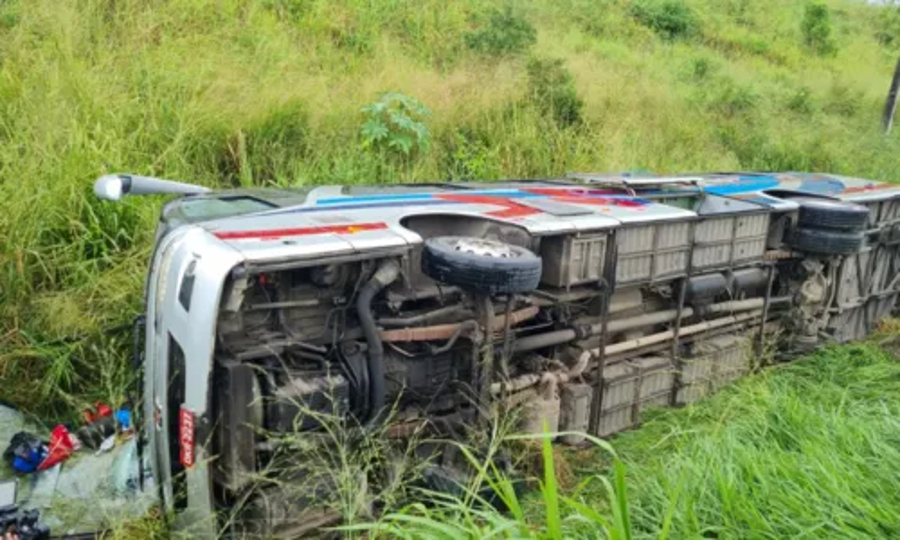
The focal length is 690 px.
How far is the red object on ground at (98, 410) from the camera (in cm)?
401.6
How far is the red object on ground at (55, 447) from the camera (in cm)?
367.1
